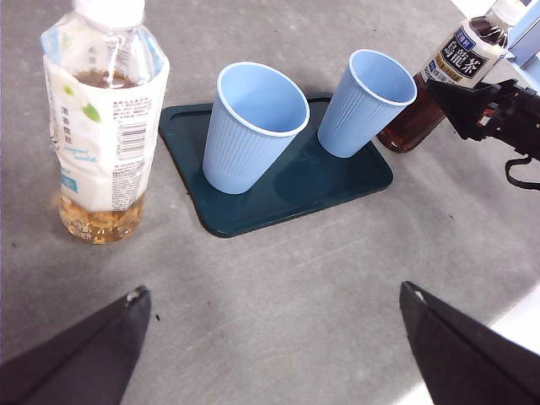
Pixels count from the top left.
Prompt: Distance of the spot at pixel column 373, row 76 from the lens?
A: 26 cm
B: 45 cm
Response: B

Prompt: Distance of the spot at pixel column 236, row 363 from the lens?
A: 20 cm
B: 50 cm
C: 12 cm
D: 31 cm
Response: D

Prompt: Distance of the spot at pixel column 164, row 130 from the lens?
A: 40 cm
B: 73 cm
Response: A

